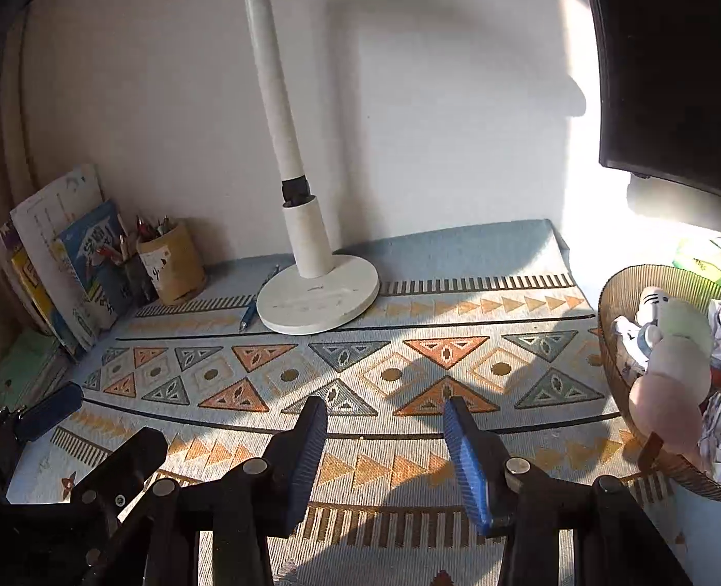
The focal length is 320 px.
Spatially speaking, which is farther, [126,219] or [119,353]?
[126,219]

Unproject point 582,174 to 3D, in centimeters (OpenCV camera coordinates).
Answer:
(30.2, -17.5, 34.2)

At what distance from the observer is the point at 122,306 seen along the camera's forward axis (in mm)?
495

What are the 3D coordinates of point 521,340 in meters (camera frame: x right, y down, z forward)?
(0.156, 0.044, 0.279)

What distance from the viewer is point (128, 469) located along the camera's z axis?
83mm

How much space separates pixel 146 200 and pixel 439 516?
0.616 m

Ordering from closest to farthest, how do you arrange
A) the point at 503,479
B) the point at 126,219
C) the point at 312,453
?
the point at 503,479
the point at 312,453
the point at 126,219

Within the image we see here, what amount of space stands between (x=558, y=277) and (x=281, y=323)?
0.343 metres

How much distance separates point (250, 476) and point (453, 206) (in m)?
0.413

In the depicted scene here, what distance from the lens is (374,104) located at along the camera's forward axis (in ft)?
1.152

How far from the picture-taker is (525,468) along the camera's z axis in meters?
0.067

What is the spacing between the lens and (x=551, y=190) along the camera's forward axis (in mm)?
368

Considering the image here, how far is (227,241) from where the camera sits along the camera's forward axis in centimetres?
49.7

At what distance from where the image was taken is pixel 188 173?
432mm

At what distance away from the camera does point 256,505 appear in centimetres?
6.3

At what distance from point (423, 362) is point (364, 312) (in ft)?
0.337

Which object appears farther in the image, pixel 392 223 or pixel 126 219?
pixel 126 219

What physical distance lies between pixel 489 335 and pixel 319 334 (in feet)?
0.583

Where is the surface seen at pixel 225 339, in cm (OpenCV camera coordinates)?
(-16.7, 5.4, 36.5)

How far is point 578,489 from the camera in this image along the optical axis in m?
0.057

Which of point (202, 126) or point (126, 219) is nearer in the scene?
point (202, 126)

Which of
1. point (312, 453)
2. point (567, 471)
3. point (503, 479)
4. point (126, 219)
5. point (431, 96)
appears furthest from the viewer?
point (126, 219)

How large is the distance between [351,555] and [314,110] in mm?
459
